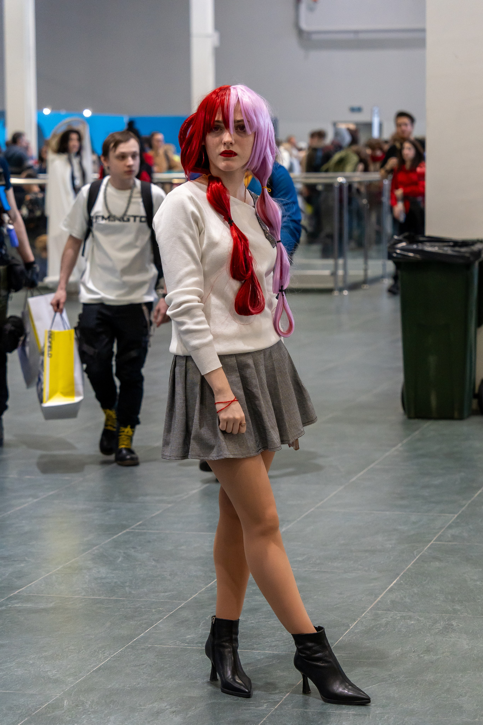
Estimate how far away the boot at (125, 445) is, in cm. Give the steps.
Edge pixels: (122, 426), (127, 466)
Actual size ≈ 20.2 cm
Size in pixels = √((127 - 122)² + (466 - 426)²) = 40 px
Focal length ≈ 1710 px
Depth = focal length · actual size / size in pixels = 1710 · 20.2 / 40 = 863.5 cm
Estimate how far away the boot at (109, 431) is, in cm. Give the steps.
Edge pixels: (111, 409), (107, 455)
Actual size ≈ 23.4 cm
Size in pixels = √((111 - 107)² + (455 - 409)²) = 46 px
Depth = focal length · actual size / size in pixels = 1710 · 23.4 / 46 = 869.9 cm
